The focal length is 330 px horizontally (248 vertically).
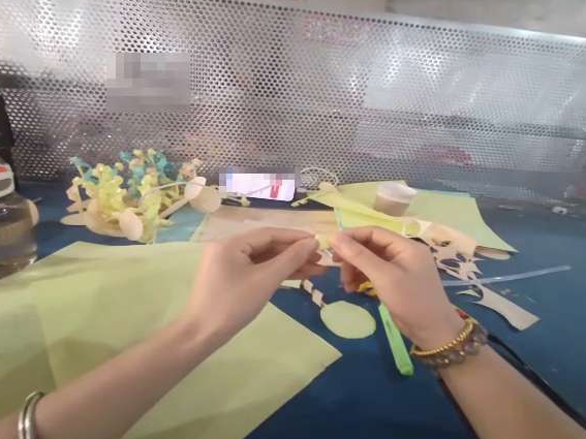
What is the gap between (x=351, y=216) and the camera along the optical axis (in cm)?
59.0

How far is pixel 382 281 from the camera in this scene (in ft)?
0.806

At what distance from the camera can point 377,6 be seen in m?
1.515

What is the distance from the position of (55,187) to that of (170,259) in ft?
1.490

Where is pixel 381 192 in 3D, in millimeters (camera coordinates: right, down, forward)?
(163, -68, 589)

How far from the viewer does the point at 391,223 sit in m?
0.556

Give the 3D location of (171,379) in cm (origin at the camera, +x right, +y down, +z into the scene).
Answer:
(-7.1, 12.3, 21.7)

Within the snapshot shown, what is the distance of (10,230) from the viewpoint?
382 mm

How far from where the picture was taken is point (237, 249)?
24.7cm

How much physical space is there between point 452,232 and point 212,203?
39.9 centimetres

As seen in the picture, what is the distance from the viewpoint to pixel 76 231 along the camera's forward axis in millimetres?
511

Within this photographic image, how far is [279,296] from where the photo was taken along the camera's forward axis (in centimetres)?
39.1

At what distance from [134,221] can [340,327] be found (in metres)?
0.330

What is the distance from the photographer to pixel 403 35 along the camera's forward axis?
0.557 metres

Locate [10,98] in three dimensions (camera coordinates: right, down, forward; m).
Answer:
(-0.516, -0.294, 0.565)

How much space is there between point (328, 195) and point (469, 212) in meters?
0.298
